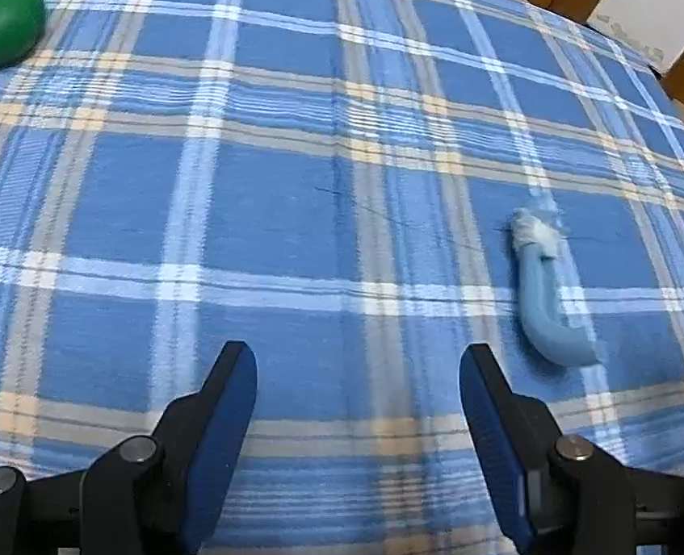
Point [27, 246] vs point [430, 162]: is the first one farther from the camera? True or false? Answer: false
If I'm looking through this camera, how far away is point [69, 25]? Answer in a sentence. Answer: Relative to the camera, point [69, 25] sits at a depth of 18.9 cm.
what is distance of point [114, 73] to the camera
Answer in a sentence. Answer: Looking through the camera, point [114, 73] is about 18.2 cm away.
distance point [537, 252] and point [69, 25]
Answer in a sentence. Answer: Point [537, 252] and point [69, 25] sit about 23.3 cm from each other.
